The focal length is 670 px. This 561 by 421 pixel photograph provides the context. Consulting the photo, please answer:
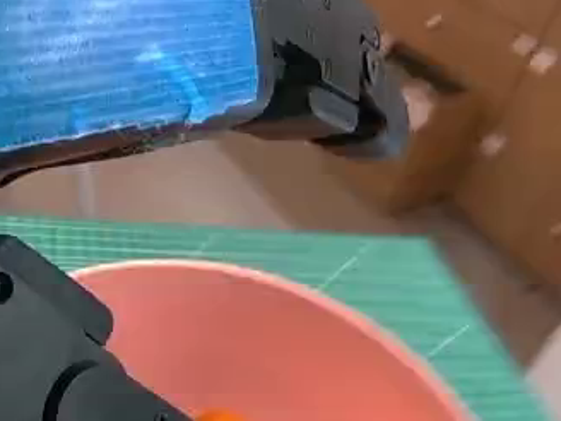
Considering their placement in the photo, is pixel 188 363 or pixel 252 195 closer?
pixel 188 363

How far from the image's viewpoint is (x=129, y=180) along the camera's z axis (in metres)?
1.720

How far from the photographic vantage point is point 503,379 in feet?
1.357

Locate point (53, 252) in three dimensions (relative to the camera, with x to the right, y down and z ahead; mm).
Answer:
(-137, 25, 399)

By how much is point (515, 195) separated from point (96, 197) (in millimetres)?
1081

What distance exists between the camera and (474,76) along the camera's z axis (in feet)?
6.081

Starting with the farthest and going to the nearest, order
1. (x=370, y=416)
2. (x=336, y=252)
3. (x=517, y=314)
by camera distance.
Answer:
(x=517, y=314)
(x=336, y=252)
(x=370, y=416)

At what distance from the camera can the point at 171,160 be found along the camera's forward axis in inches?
73.47

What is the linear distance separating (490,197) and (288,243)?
150.0 centimetres

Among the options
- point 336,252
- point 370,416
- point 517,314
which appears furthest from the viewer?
point 517,314

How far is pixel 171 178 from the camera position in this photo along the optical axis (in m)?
1.783

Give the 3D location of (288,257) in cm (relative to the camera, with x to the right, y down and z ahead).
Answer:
(0.5, 3.2, 45.2)

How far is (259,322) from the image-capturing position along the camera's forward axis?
0.280 m

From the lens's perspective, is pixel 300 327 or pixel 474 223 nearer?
pixel 300 327

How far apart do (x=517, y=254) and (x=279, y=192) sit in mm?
659

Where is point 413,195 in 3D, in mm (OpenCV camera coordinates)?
(367, -39, 1879)

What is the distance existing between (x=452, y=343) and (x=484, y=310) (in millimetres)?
1276

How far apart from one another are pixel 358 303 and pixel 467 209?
155.7 cm

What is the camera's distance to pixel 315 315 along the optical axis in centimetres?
27.4

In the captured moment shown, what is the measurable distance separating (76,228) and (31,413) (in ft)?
1.153

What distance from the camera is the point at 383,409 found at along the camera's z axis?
0.267m

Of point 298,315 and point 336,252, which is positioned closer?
point 298,315

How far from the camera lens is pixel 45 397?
0.292 ft
